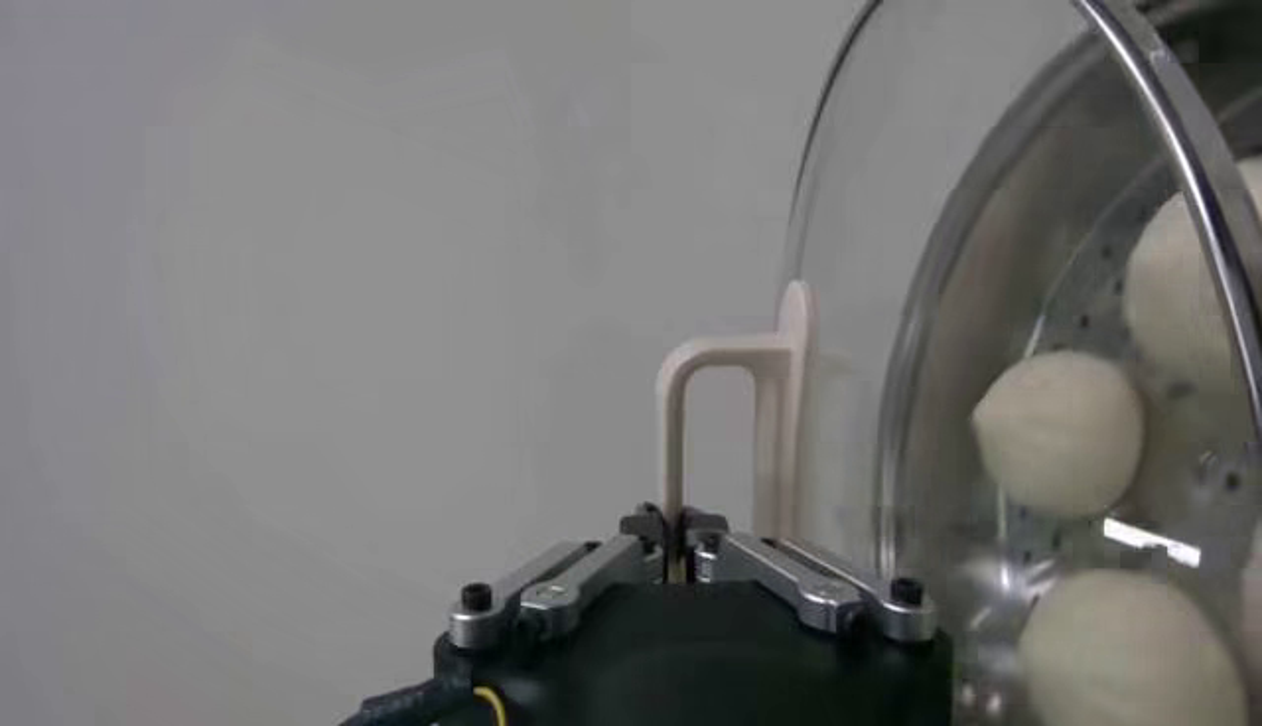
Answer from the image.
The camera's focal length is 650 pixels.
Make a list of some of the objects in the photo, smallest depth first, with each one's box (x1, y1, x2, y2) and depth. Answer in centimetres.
- white steamed bun: [1124, 158, 1262, 393]; 21.1 cm
- white steamed bun: [1019, 570, 1246, 726]; 22.5 cm
- white steamed bun: [972, 351, 1144, 517]; 27.4 cm

